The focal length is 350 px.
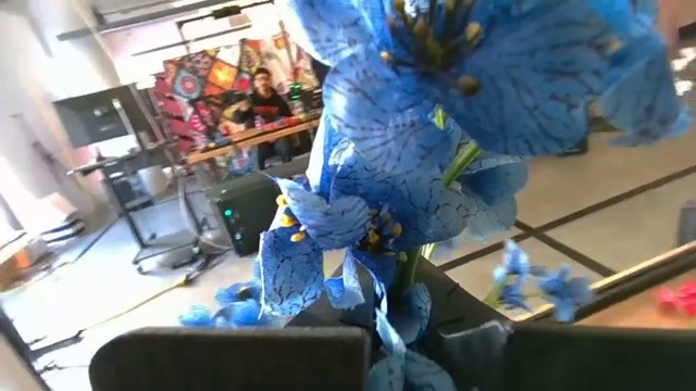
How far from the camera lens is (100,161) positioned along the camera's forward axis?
283.7 cm

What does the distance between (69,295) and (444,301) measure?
12.722 ft

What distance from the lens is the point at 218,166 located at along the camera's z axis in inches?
118.27

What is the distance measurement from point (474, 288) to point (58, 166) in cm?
443.7

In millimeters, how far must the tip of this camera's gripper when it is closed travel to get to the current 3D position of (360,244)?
17

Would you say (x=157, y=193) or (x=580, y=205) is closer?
(x=580, y=205)

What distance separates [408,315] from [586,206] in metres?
2.852

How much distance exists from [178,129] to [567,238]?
3.001m

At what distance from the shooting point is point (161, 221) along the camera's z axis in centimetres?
357.8

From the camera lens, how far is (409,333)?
0.074 m

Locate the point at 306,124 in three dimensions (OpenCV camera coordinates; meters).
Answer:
(-0.363, -0.608, 2.884)

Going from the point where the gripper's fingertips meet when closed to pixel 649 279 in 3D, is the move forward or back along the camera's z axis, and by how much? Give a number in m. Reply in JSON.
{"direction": "forward", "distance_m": 0.381}

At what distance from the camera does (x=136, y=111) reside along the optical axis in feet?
8.986

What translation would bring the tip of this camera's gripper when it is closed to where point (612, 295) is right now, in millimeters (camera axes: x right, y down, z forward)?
(351, 115, 370)

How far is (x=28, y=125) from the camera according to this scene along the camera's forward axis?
11.972 ft

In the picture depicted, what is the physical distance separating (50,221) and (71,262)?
0.662 m

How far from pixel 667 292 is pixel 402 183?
582 mm

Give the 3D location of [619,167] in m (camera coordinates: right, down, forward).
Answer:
(2.174, -0.249, 2.819)

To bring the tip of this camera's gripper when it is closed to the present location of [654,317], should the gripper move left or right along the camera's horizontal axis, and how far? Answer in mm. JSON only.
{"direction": "right", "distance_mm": 379}

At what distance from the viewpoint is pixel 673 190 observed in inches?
92.60

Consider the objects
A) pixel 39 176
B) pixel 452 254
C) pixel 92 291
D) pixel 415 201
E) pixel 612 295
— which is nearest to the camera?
pixel 415 201

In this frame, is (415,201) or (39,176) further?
(39,176)

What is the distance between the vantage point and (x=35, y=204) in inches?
152.01

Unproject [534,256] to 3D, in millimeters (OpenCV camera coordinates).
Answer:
(1093, 347, 2082)

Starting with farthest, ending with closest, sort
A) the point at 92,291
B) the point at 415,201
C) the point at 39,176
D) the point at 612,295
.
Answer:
the point at 39,176
the point at 92,291
the point at 612,295
the point at 415,201

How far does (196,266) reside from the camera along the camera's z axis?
292.6cm
